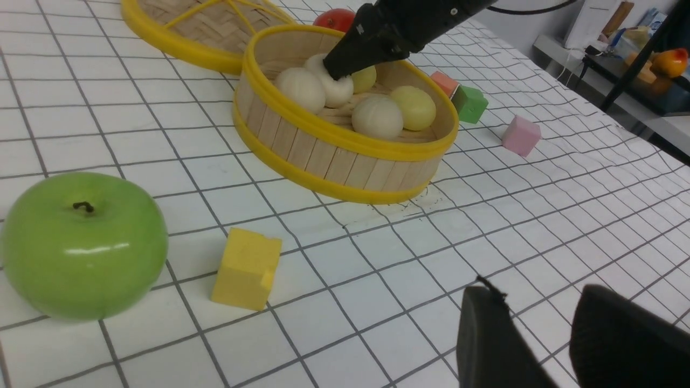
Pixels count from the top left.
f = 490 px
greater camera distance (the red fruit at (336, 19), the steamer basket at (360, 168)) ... The red fruit
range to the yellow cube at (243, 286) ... 11.7 inches
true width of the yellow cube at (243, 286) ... 1.3 inches
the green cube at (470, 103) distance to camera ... 24.6 inches
